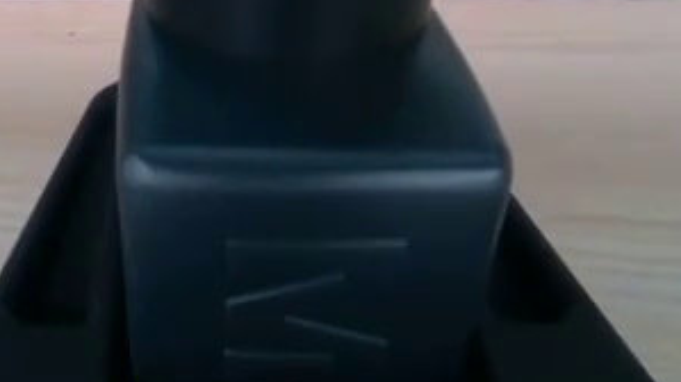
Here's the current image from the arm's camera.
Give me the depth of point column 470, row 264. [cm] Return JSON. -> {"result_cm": 7.5}
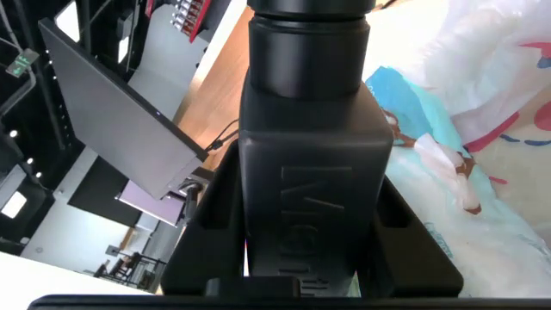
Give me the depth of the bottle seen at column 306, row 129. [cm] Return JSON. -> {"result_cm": 6.2}
